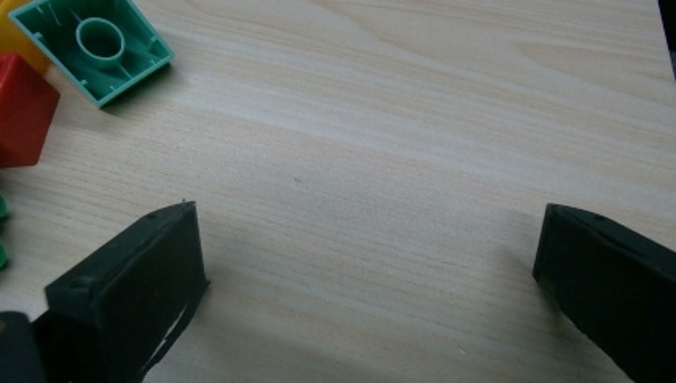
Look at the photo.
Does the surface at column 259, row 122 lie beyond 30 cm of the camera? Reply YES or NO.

NO.

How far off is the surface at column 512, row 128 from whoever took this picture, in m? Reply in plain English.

Along the camera's viewing axis, the surface at column 512, row 128 is 0.120 m out.

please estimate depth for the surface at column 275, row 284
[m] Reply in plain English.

In this image, the depth of the surface at column 275, row 284 is roughly 0.096 m.

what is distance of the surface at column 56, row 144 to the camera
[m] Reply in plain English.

From where the picture was taken, the surface at column 56, row 144 is about 0.118 m away.

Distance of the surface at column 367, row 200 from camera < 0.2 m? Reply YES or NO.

YES.

